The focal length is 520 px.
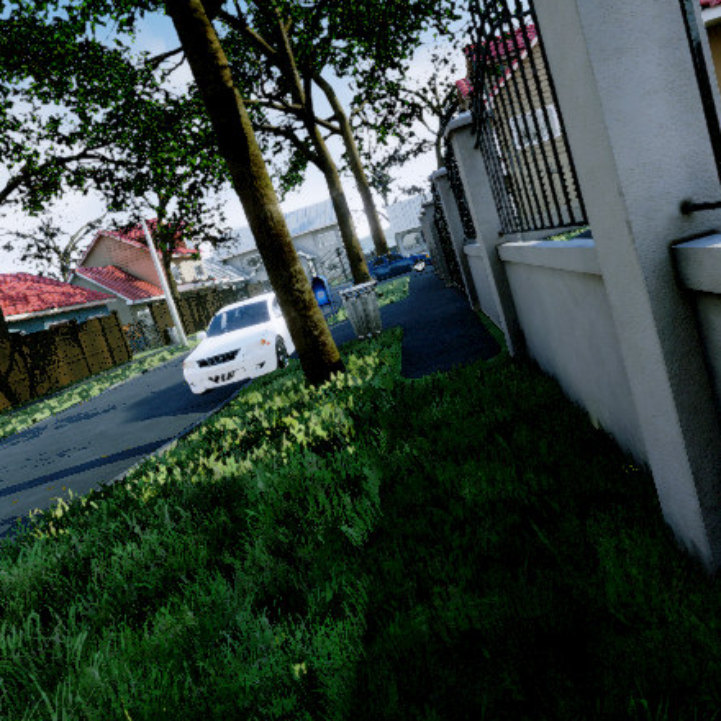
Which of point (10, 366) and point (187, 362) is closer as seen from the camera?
point (187, 362)

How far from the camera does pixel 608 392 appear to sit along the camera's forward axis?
3.00 metres

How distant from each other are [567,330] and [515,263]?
4.30 feet

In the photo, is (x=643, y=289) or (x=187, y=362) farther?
(x=187, y=362)

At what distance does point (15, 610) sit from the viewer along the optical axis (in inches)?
121

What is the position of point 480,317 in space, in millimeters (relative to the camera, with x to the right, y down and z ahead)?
(1916, -726, 8383)

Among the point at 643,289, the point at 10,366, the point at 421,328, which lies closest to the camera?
the point at 643,289

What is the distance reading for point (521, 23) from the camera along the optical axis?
2659 millimetres

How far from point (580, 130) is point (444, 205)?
7.14 meters

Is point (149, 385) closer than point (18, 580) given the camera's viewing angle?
No

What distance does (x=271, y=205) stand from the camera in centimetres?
624

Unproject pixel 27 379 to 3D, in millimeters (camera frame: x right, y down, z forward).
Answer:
(-12606, 640, 19672)

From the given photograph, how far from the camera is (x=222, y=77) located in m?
5.45

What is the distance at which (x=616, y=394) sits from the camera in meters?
2.86

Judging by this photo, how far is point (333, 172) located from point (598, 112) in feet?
56.3

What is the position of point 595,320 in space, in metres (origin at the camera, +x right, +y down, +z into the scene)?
(1.26, -0.23, 2.83)

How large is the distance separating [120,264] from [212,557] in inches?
1692

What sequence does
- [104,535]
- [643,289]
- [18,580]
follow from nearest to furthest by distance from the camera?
[643,289] → [18,580] → [104,535]

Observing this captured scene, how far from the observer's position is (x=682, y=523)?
2108mm

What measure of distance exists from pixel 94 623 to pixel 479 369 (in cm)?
411

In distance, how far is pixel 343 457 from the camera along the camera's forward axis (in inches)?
152

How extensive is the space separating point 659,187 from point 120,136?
69.6ft

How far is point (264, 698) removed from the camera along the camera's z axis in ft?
5.97
